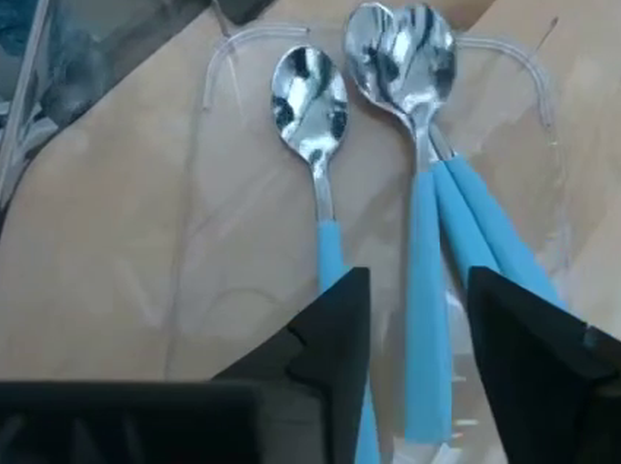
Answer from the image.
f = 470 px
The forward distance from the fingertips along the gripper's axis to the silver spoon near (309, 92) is 8.9 cm.
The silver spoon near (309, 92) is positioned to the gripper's left.
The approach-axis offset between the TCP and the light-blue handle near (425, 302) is 2.8 cm.
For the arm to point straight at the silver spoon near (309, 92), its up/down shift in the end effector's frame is 3.2 cm up.
